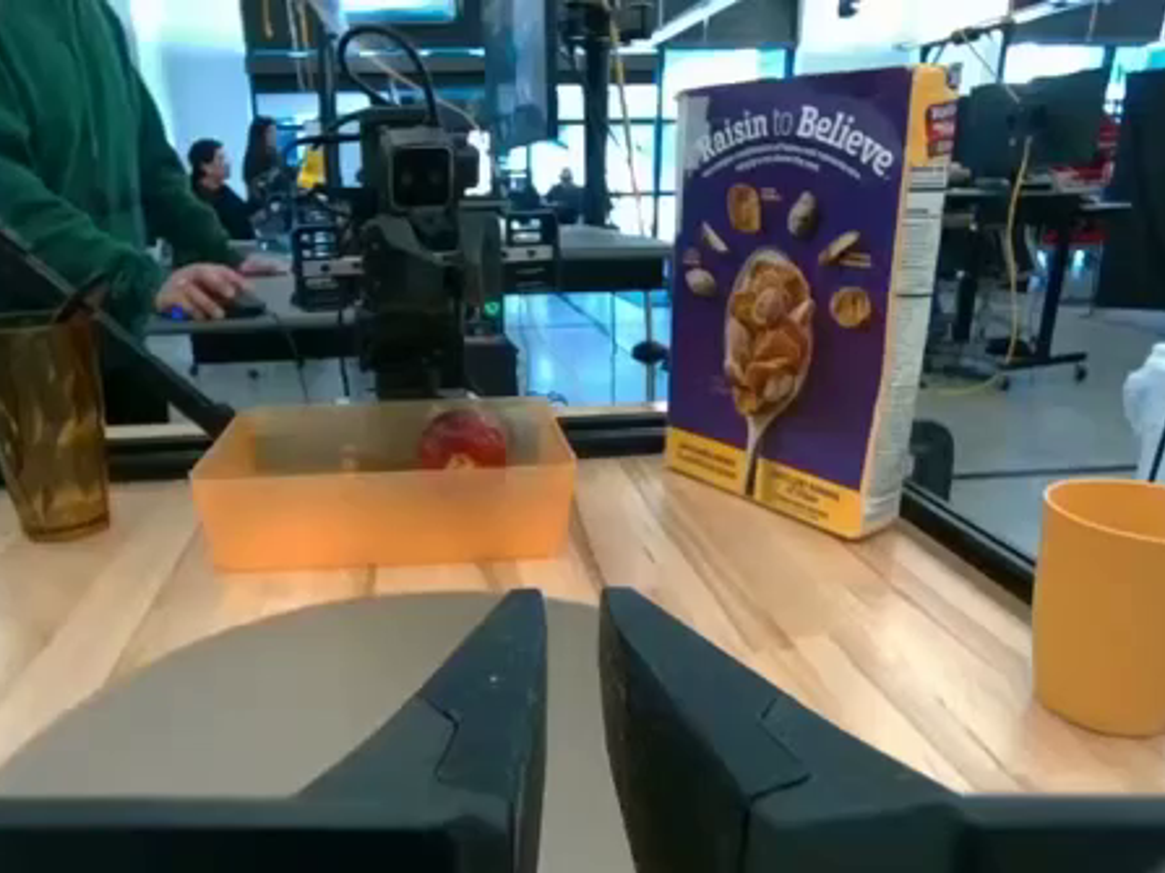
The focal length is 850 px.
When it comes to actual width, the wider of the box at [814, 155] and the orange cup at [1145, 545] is the box.
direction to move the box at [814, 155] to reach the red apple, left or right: left
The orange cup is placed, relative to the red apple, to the right in this shot.
